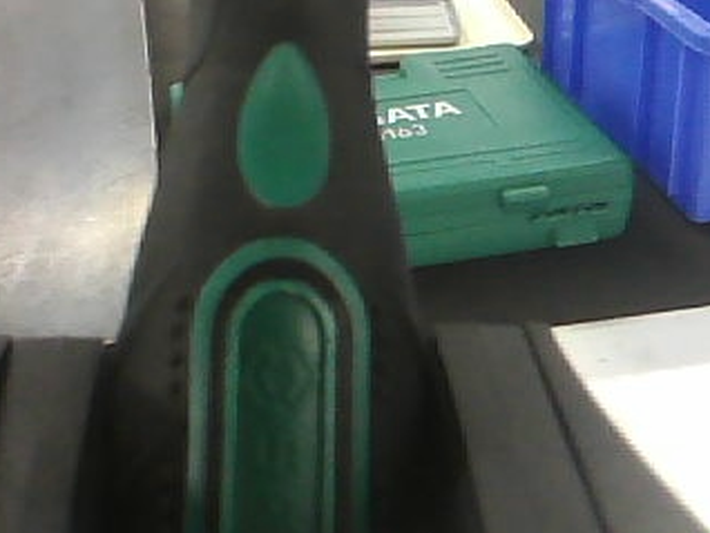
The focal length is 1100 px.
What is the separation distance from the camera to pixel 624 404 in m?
0.80

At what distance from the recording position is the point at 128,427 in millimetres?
102

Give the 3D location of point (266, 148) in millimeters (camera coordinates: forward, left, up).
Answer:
(103, 8, 11)

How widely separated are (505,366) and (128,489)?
0.118 feet

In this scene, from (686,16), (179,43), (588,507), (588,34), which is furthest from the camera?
(179,43)

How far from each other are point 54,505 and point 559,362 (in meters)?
0.05

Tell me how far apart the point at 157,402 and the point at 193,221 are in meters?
0.02

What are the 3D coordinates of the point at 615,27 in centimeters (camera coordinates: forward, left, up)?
(96.8, -22.7, 20.9)

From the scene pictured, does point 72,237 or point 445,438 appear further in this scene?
point 72,237

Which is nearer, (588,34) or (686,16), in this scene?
(686,16)

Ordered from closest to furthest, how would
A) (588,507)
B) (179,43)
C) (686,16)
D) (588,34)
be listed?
1. (588,507)
2. (686,16)
3. (588,34)
4. (179,43)

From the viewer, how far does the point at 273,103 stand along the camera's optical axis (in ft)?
0.34

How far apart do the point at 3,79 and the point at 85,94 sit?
0.12 meters

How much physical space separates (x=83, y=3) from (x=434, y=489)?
4.251 ft

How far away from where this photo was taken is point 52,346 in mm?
109

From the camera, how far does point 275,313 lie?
10.0cm

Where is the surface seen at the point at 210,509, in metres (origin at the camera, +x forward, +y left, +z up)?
(0.098, 0.013, -0.021)

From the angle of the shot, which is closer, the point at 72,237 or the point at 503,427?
the point at 503,427

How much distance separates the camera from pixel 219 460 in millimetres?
99

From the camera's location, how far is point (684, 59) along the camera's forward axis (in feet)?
2.81

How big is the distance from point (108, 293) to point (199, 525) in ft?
2.33

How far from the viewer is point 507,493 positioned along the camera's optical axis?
0.291ft

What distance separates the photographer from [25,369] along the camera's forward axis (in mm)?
105
